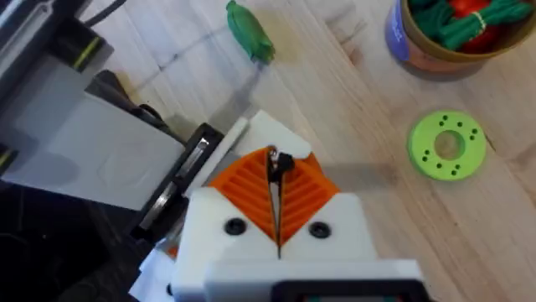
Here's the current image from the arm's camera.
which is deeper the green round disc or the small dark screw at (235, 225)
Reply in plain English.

Probably the green round disc.

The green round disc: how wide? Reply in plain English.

9.0 centimeters, roughly.

